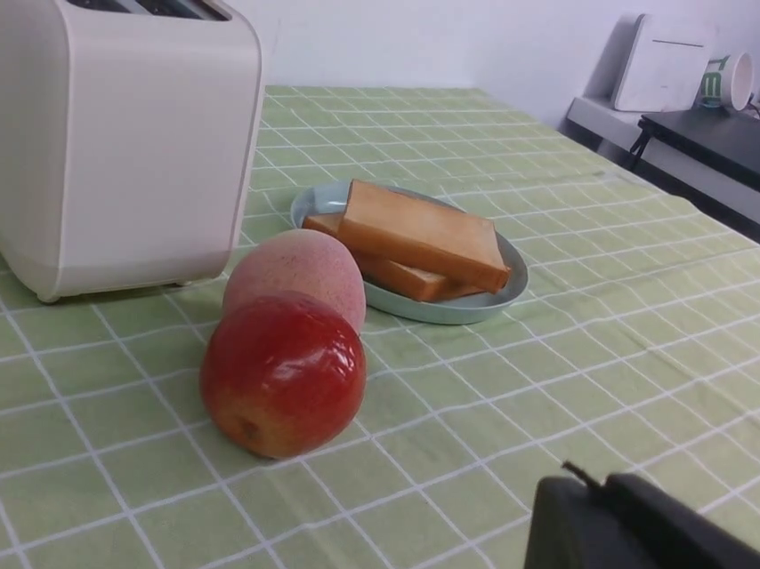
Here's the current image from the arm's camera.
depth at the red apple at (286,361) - 0.346 m
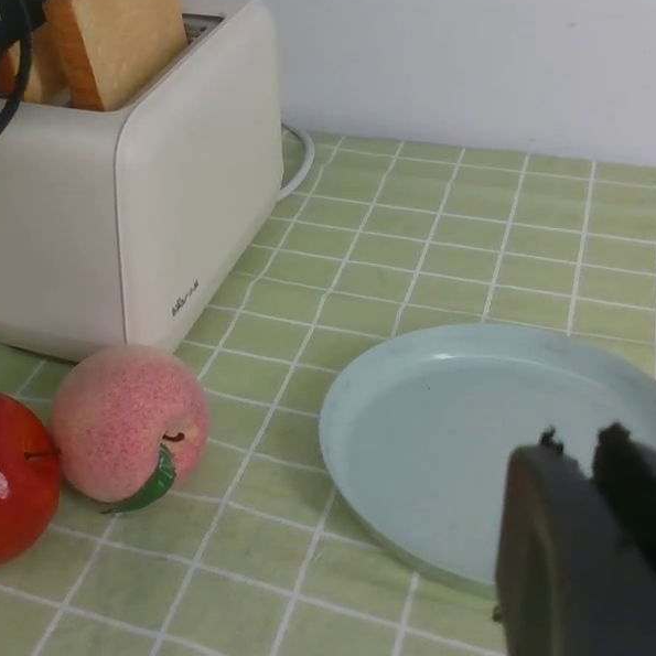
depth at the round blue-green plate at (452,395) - 0.550 m
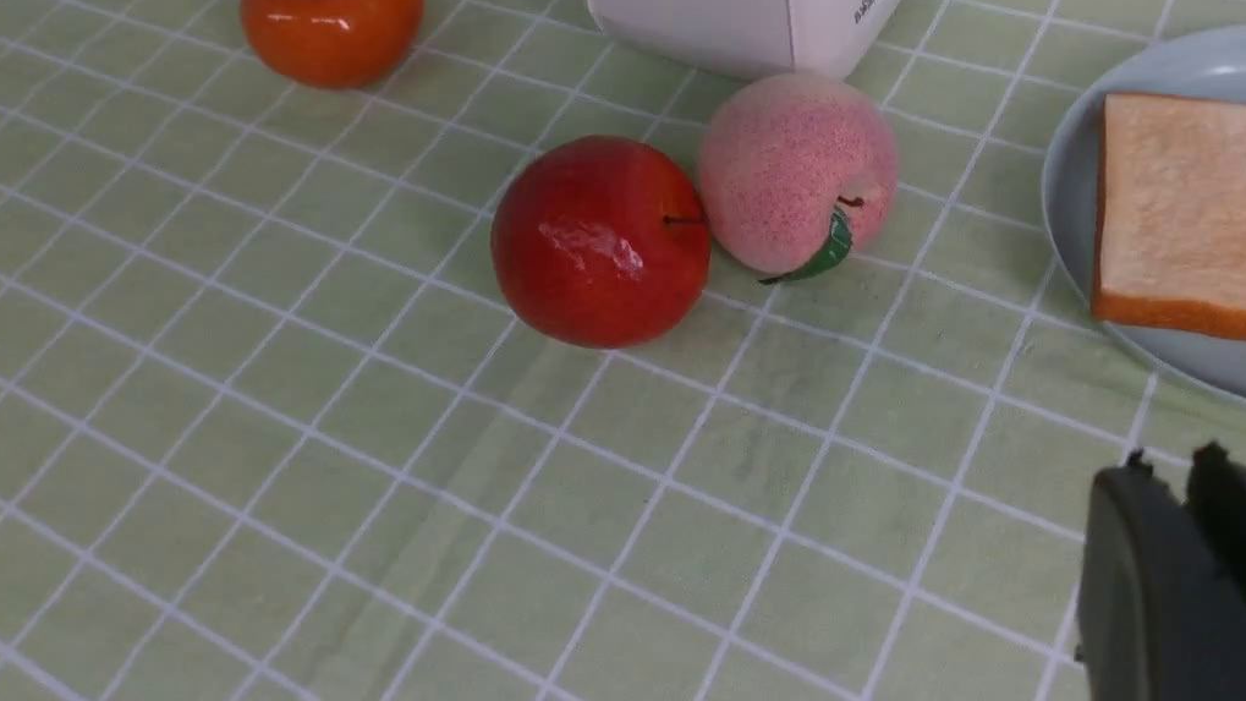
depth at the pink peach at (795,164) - 0.399 m
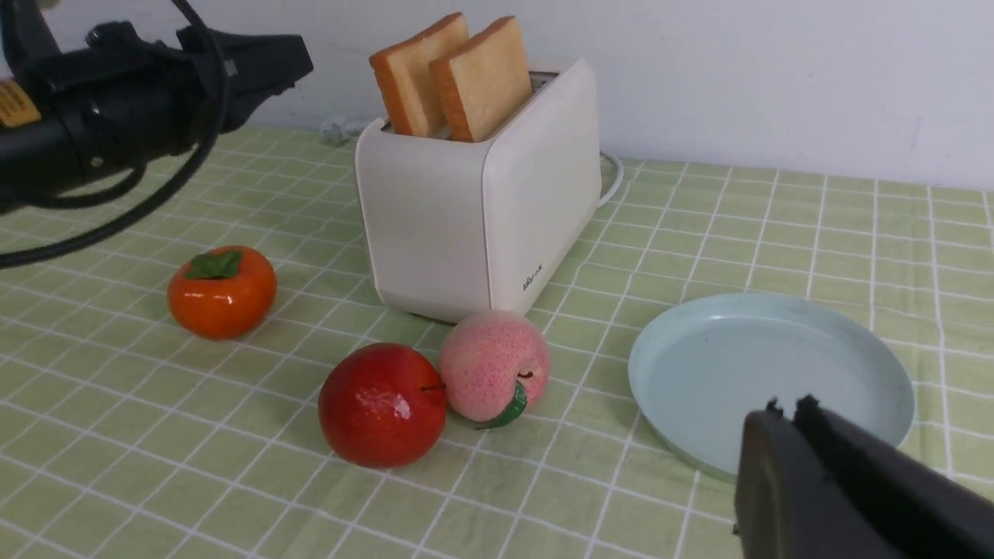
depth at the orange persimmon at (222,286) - 0.580 m
